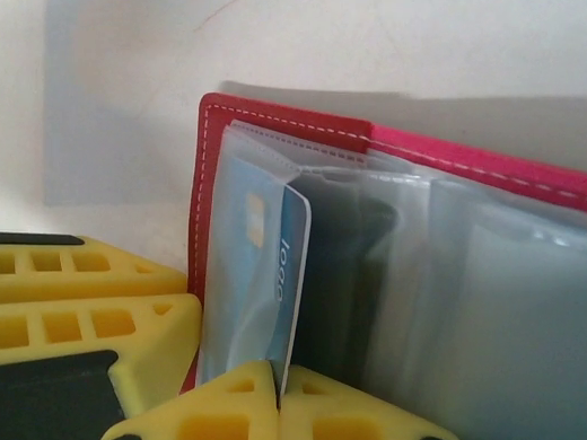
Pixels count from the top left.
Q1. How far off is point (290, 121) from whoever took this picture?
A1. About 10.3 cm.

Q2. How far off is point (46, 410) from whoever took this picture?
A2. About 8.7 cm.

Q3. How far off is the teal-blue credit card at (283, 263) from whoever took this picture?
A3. About 8.9 cm.

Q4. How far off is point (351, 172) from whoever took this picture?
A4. About 8.8 cm.

